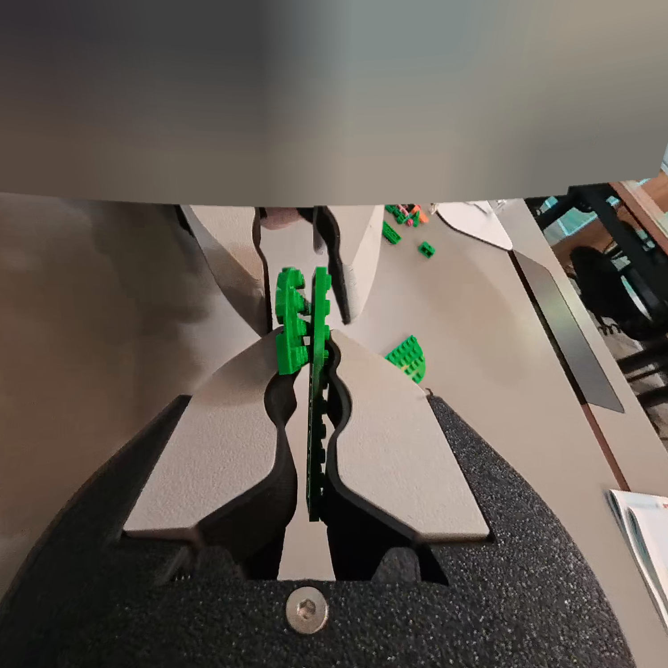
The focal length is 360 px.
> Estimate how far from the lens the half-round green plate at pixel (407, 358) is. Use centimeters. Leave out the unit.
28.5
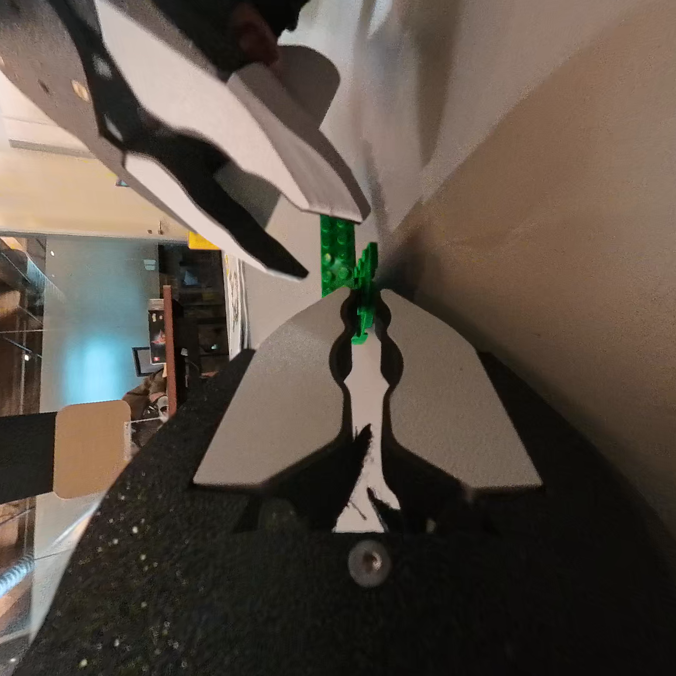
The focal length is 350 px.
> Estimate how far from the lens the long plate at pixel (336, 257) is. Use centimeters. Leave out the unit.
14.6
